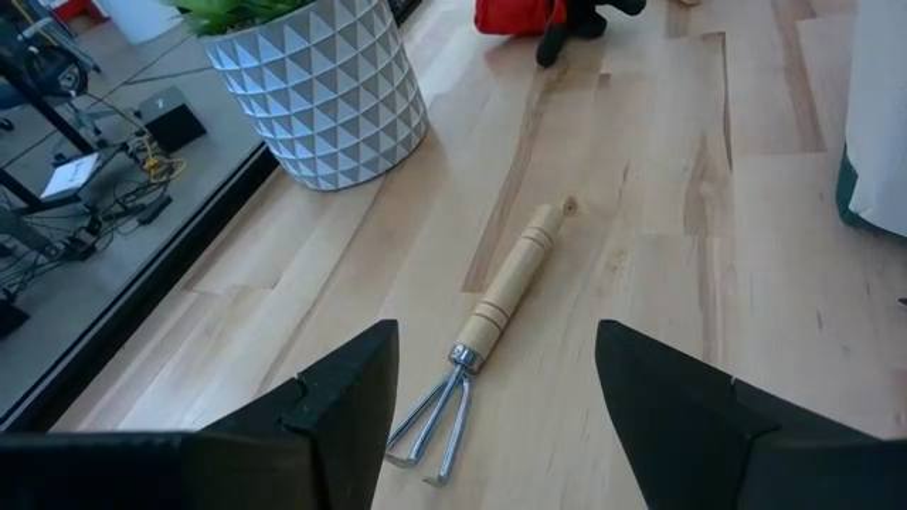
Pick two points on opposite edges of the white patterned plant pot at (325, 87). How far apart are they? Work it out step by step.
Actual size: about 12.2 cm
Edges: (251, 122), (410, 64)
Size in pixels = sqrt((410 - 251)^2 + (122 - 64)^2) = 169 px
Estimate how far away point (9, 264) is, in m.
2.379
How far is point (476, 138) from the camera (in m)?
0.352
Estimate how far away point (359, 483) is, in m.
0.079
